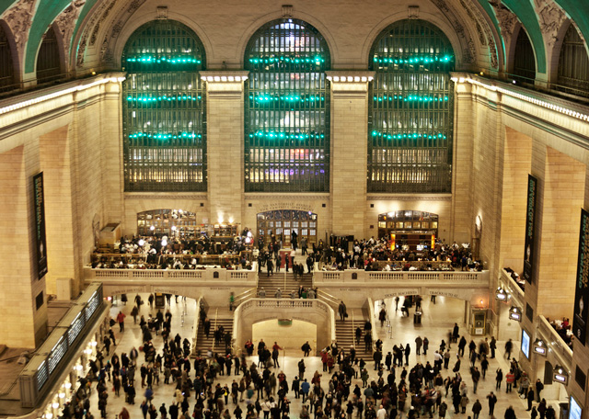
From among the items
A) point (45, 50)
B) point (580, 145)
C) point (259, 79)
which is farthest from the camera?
point (259, 79)

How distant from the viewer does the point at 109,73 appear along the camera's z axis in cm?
5766

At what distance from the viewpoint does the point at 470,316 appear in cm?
5281

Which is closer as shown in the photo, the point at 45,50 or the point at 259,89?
the point at 45,50

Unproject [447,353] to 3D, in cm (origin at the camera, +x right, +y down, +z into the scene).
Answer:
(767, 721, 4691)

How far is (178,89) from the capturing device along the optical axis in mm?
59781

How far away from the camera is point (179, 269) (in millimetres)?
53844

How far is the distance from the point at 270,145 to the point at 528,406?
2571 cm

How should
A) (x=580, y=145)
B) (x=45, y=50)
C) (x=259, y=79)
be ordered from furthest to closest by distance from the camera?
(x=259, y=79), (x=45, y=50), (x=580, y=145)

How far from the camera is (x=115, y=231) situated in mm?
58812

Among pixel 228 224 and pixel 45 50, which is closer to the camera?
pixel 45 50

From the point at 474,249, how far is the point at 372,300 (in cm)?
740

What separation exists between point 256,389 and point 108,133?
23234mm

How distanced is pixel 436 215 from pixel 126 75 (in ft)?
71.5

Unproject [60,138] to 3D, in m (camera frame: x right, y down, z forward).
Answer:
(-12.72, -3.87, 50.91)

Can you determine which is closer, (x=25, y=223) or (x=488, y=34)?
(x=25, y=223)

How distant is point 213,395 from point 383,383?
774 cm

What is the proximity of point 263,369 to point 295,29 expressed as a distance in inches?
901

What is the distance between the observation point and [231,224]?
2377 inches

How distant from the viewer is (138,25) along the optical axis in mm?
58344

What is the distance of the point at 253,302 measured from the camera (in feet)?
173

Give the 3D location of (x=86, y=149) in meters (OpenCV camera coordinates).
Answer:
(-12.04, -3.48, 54.12)

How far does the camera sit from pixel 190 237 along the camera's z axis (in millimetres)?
59625
